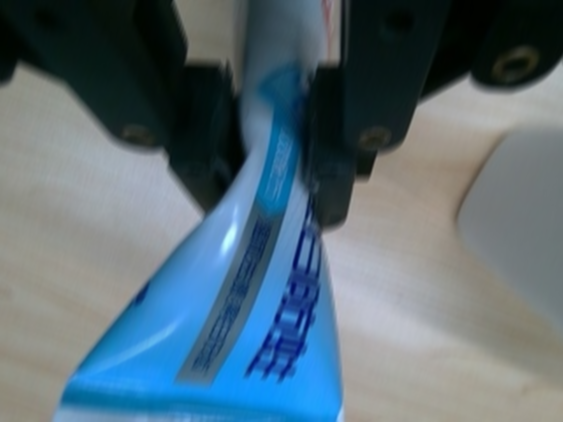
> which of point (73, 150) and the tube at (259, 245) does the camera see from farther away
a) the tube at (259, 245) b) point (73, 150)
b)
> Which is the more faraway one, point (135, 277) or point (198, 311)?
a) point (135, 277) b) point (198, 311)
a)
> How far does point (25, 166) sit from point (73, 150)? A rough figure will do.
1 inch
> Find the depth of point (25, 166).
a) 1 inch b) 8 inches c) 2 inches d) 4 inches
b)
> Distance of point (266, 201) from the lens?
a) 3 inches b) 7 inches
a)
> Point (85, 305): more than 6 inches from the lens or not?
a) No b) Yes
b)
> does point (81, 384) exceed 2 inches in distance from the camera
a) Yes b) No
a)
